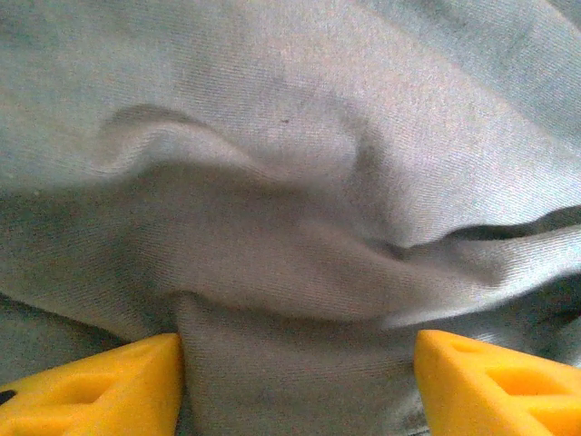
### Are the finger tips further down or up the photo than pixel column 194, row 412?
up

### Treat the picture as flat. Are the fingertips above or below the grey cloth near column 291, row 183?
below

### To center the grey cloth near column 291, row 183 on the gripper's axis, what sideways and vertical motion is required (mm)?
left 2, up 37

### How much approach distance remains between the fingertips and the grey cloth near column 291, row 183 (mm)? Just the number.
23

